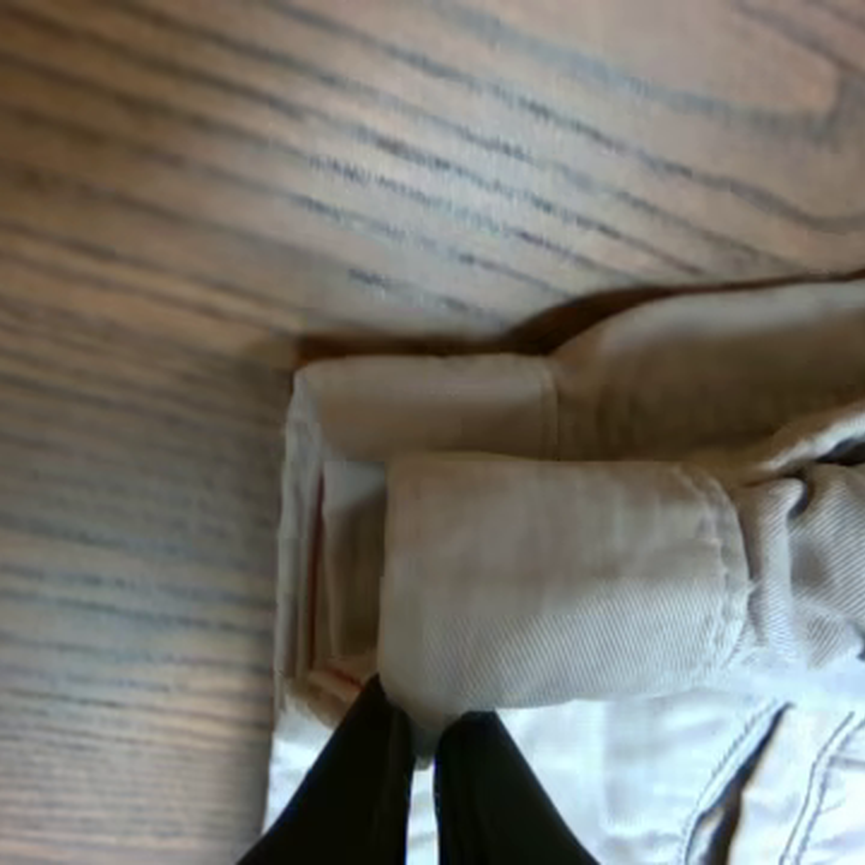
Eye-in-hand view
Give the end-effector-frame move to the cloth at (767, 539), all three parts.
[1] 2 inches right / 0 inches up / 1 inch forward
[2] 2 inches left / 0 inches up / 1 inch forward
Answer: [1] 2 inches right / 0 inches up / 1 inch forward
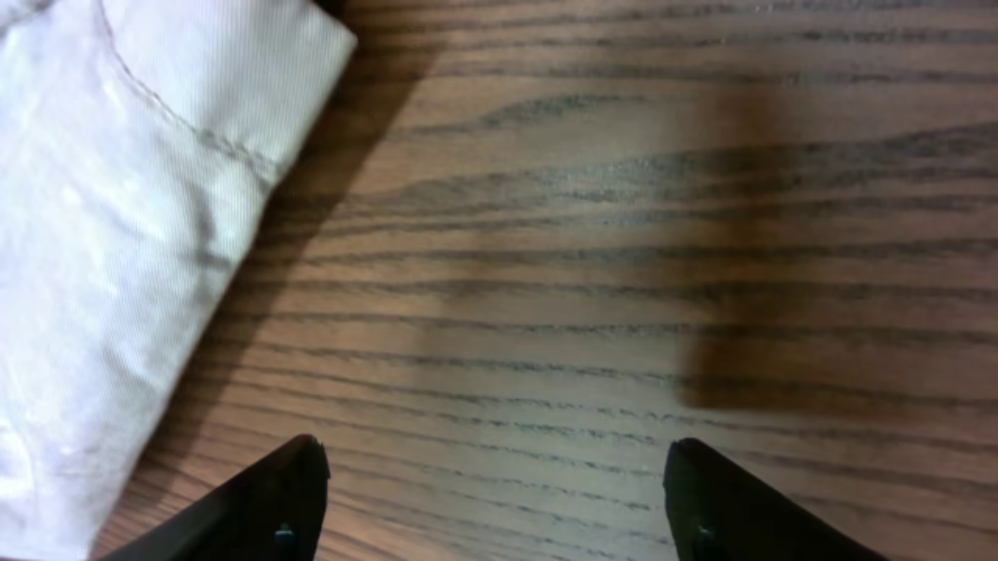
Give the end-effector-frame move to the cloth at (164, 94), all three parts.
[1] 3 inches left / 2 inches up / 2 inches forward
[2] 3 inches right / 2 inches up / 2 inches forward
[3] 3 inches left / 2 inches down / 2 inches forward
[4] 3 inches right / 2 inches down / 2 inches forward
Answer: [1] 3 inches left / 2 inches up / 2 inches forward
